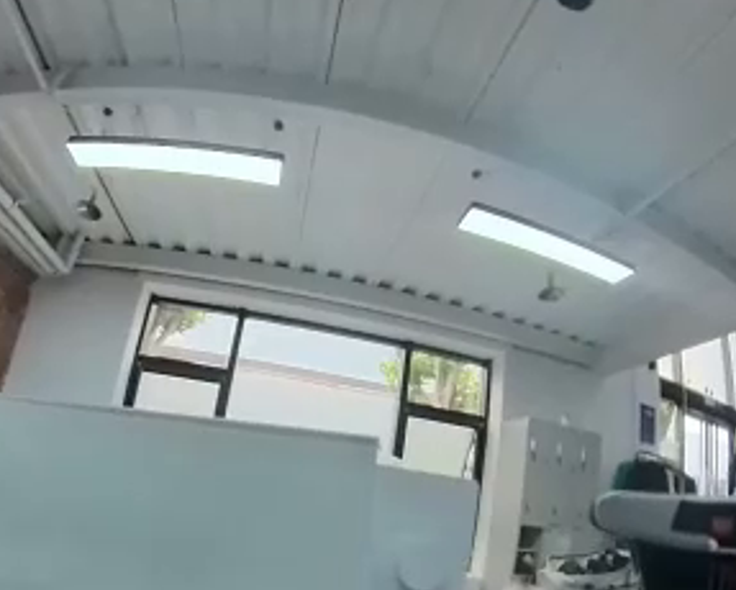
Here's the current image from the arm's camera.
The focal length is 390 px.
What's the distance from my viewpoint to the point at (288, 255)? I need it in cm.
323.8cm.
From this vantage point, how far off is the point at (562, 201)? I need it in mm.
2463mm.
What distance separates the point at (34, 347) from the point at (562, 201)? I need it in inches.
158.6in.
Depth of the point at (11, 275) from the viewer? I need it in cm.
247.0cm.
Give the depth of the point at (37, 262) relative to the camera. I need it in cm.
261.5cm.
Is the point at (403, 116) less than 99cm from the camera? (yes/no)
No.
